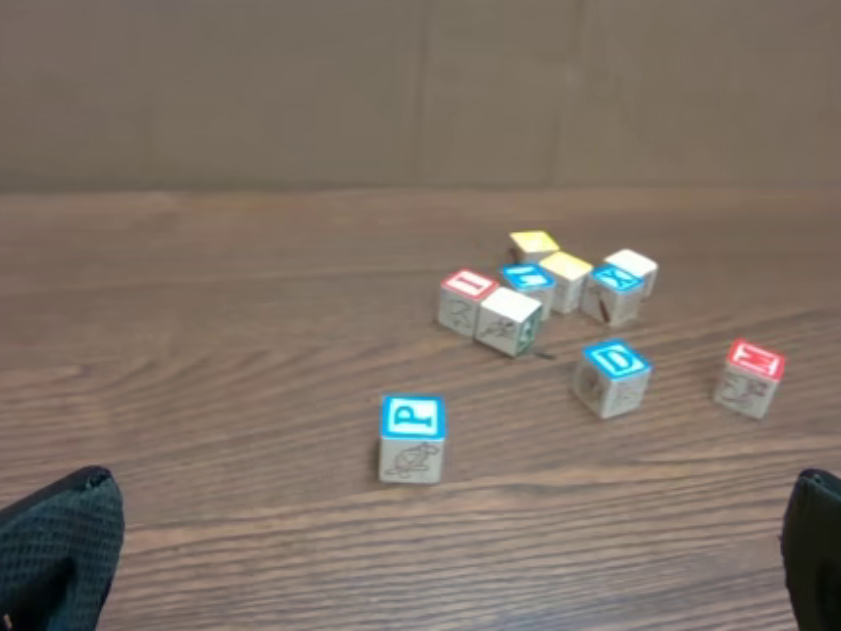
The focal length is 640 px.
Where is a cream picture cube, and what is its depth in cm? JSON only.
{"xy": [412, 415], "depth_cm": 31.0}
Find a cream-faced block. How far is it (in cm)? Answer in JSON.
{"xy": [508, 321], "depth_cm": 39.6}
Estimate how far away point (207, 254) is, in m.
0.485
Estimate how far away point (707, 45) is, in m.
0.639
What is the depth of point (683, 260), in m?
0.550
